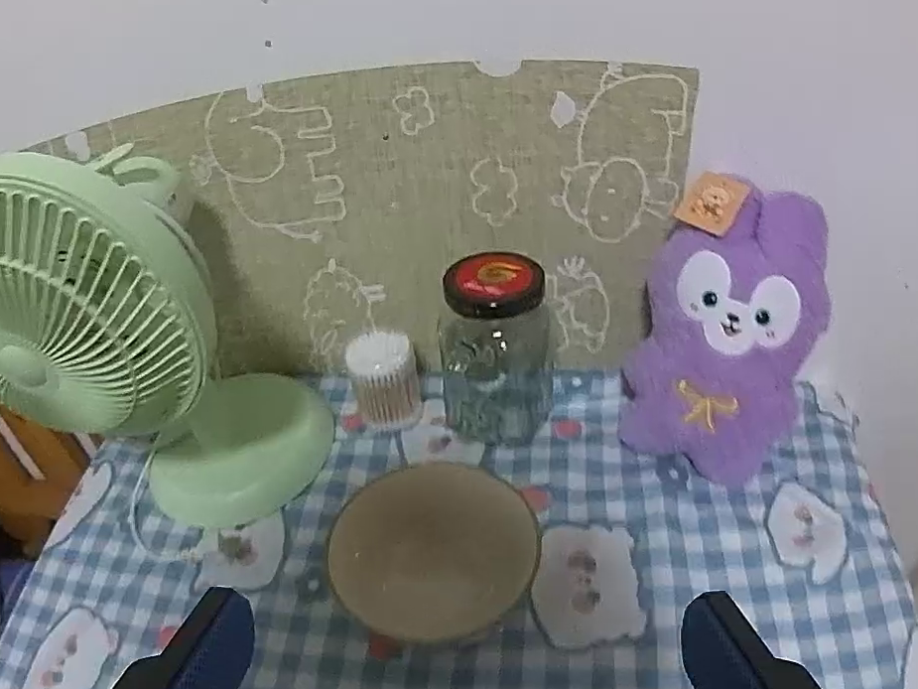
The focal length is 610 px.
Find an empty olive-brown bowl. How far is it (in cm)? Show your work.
Location: (435, 556)
Endpoints: (327, 565), (540, 541)
Size in the image = √((540 − 327)² + (565 − 541)²) = 214 px
Real size ≈ 12.6 cm
Distance = focal length × real size ÷ size in the image = 610 × 12.6 ÷ 214 = 35.9 cm
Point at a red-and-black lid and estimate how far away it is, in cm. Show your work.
Location: (495, 284)
Endpoints: (443, 285), (544, 285)
Size in the image = 544 − 443 = 101 px
Real size ≈ 6.9 cm
Distance = focal length × real size ÷ size in the image = 610 × 6.9 ÷ 101 = 41.7 cm
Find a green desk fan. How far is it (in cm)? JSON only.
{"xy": [75, 338], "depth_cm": 27.0}
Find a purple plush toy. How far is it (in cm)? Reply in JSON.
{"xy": [730, 347], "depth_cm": 38.9}
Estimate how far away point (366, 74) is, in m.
0.375
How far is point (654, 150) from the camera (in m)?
0.397
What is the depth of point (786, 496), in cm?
42.3
